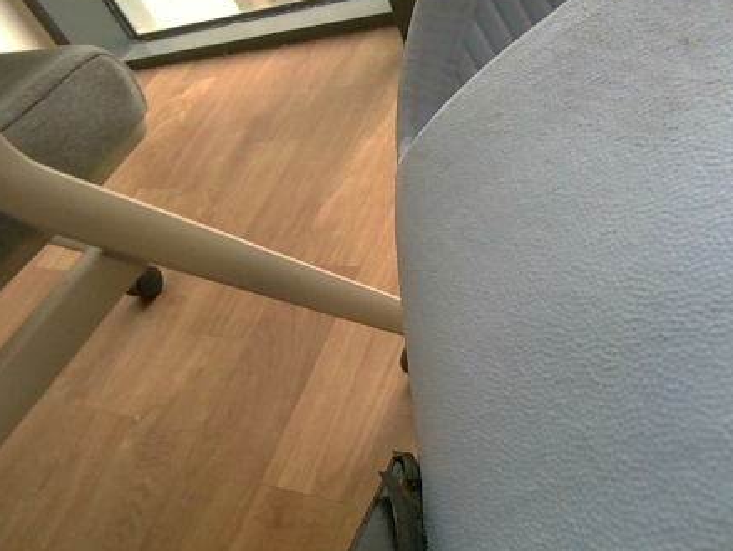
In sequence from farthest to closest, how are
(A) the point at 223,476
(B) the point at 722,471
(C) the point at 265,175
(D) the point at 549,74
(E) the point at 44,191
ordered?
(C) the point at 265,175
(A) the point at 223,476
(E) the point at 44,191
(D) the point at 549,74
(B) the point at 722,471

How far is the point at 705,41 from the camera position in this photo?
7.0 cm

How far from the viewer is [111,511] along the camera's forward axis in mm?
774

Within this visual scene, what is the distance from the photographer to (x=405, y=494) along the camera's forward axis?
0.240 feet

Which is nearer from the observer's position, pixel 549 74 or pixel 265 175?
pixel 549 74

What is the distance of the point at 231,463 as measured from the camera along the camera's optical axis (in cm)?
75.4

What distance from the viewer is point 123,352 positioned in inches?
38.28

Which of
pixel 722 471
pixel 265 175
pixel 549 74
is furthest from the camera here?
pixel 265 175

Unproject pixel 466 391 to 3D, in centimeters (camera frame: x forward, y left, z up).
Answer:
(7.3, -1.1, -1.3)

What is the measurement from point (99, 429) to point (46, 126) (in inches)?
24.26

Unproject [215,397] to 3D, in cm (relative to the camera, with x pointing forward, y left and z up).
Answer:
(83.7, 19.2, -15.5)

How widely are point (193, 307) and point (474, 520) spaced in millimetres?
959

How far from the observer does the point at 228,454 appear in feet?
2.502

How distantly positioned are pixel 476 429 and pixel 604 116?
0.036 m

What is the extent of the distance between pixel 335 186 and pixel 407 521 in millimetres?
964

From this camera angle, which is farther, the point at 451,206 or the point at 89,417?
the point at 89,417

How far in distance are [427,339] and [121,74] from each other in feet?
1.248

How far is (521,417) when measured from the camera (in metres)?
0.067

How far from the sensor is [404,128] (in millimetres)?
144

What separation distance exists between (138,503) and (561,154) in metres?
0.802

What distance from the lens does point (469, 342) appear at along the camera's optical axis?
75 millimetres

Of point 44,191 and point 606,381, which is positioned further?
point 44,191

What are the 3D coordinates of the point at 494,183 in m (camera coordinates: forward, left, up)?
(0.080, -0.015, 0.011)
